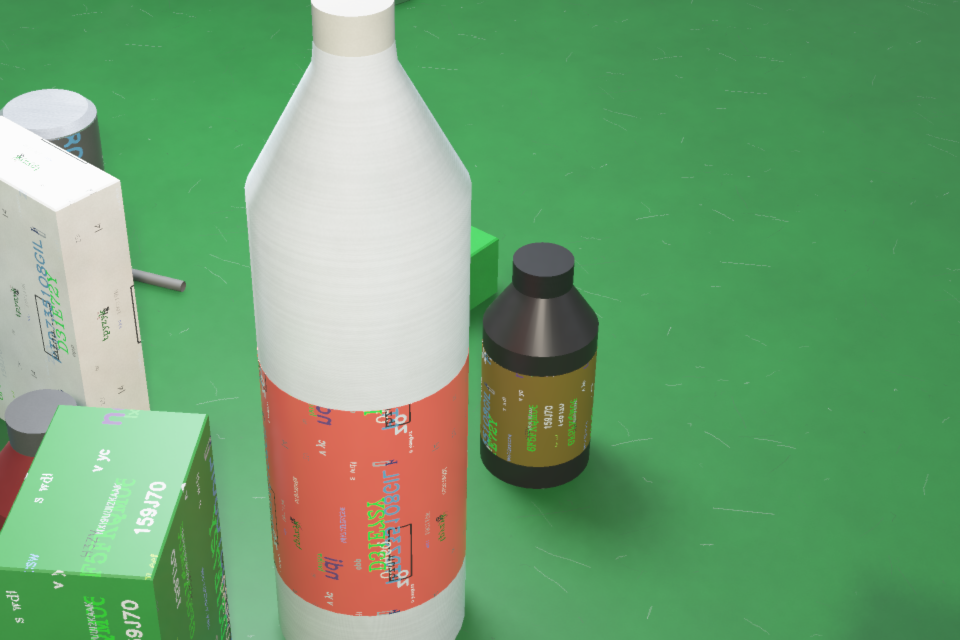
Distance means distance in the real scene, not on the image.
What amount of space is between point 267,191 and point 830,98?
0.68 meters

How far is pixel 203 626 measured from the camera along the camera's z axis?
654 mm

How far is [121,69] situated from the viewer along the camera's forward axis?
121.0 cm

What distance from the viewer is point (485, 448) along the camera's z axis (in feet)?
2.79

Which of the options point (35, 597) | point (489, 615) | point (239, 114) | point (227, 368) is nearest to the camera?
point (35, 597)

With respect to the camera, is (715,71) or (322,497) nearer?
(322,497)

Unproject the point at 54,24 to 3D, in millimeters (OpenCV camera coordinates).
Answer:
(-329, -229, 1269)

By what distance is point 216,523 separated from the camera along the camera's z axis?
667 mm

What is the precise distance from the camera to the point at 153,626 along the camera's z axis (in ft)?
1.90

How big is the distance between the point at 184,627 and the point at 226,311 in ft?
1.21

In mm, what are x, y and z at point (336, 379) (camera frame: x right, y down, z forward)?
(-56, 23, 639)

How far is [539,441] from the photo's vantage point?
825 millimetres

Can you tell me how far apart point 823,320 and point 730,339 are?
0.06 m

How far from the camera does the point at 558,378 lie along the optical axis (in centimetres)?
80.3

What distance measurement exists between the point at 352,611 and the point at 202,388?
0.767 ft

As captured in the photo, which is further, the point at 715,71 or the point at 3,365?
the point at 715,71

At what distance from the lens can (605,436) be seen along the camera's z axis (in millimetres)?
879

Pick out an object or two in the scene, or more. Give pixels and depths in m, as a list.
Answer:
- bottle (363,342): 0.628 m
